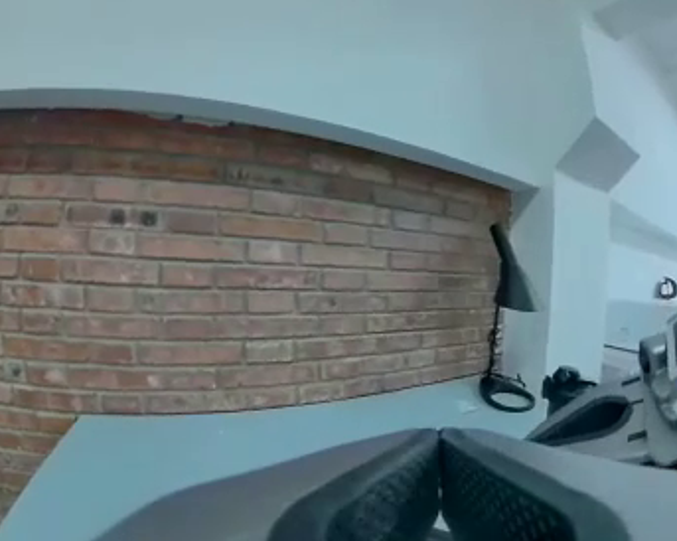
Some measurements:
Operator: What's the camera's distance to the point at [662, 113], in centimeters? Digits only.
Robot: 125.6
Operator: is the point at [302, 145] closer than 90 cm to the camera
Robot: Yes.
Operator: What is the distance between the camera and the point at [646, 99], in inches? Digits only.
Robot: 45.5
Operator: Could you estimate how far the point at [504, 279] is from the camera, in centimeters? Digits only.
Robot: 71.6
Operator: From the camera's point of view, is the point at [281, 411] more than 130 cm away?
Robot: No.
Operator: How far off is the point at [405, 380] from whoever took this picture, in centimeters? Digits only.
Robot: 82.3
